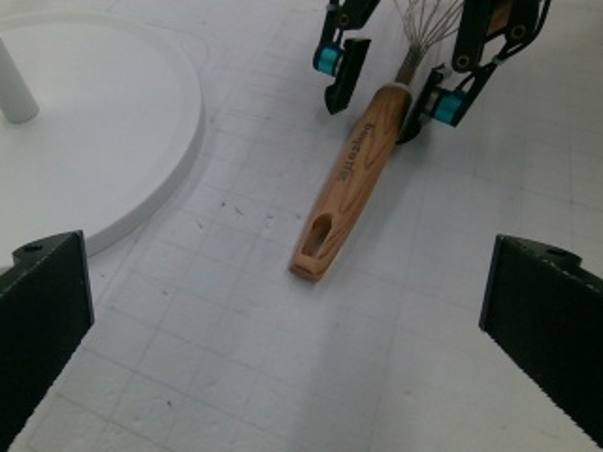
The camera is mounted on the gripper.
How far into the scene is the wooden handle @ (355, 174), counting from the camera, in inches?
7.8 in.
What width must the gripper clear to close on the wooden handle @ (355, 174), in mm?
20 mm.
